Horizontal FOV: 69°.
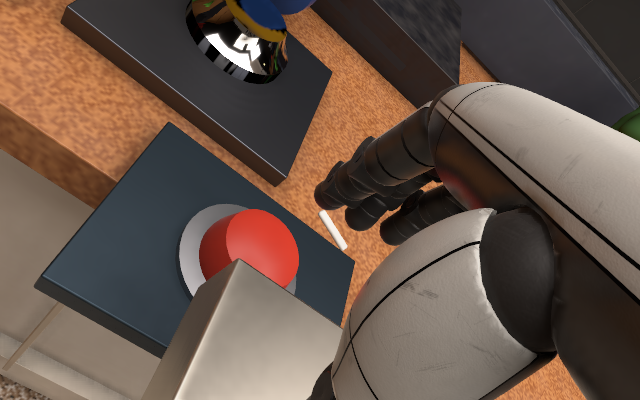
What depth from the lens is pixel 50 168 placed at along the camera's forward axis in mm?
439

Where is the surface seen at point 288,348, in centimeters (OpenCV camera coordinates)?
(-1.7, 8.1, 25.7)

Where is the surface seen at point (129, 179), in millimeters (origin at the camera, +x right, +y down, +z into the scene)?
(-167, -18, 411)

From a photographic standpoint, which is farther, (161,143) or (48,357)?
(48,357)

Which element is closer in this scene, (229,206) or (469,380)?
(469,380)

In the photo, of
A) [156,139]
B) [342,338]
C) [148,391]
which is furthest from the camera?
[156,139]

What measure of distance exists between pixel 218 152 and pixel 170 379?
1.105 ft

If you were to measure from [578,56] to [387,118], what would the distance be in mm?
747

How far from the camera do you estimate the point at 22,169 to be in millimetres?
614

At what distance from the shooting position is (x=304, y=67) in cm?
68.0

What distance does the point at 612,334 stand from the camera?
0.253ft

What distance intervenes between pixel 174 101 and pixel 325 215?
246mm

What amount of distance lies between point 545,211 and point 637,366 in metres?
0.034

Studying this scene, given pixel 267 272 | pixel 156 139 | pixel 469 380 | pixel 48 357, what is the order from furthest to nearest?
pixel 48 357 → pixel 156 139 → pixel 267 272 → pixel 469 380

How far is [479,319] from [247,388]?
0.541ft

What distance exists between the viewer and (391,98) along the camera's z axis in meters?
0.871

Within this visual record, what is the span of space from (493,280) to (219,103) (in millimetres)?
474

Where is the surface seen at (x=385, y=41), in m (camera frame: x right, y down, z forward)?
(0.118, -0.285, 0.842)

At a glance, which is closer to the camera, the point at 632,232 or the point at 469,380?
the point at 632,232

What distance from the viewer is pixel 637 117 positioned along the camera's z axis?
3.607 feet

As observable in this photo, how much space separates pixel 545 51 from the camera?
49.47 inches

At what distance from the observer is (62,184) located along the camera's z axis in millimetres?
451

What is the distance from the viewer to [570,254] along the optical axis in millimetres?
88
